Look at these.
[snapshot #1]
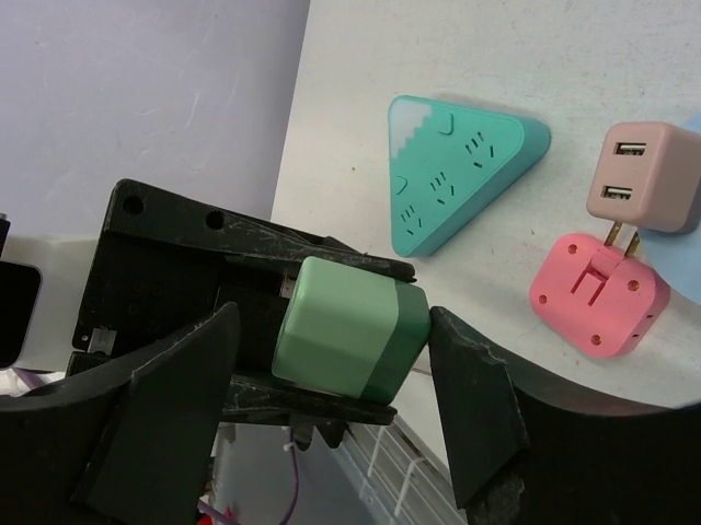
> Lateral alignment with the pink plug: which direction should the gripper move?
right
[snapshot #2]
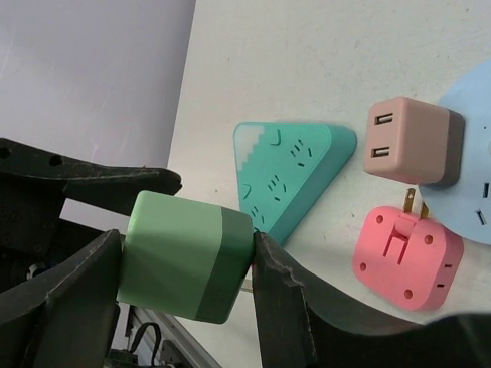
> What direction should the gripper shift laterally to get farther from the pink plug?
left
